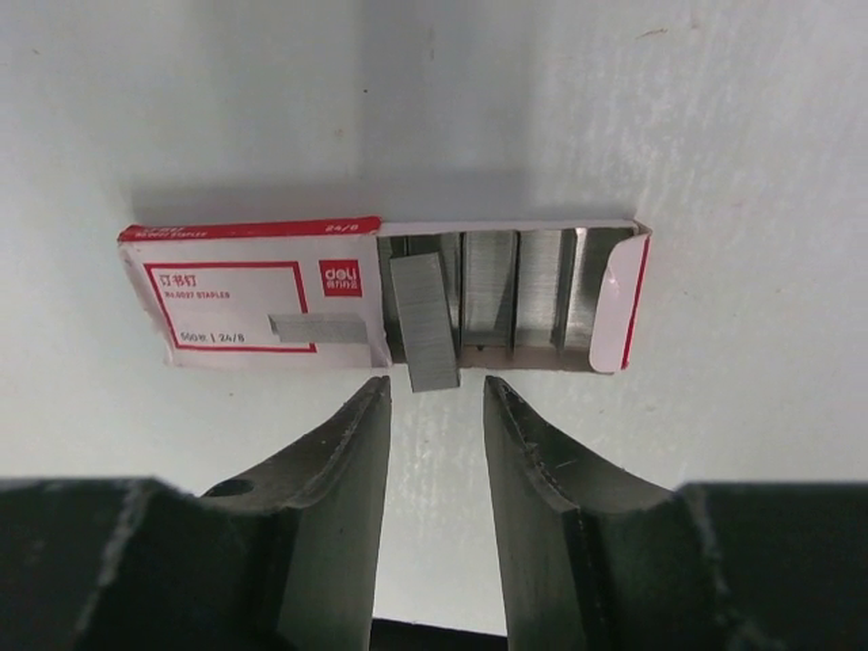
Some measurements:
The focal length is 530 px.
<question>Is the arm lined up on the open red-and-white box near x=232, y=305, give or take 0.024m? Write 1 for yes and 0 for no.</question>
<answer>0</answer>
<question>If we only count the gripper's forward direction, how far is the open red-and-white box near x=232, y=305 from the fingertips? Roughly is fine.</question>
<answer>1cm</answer>
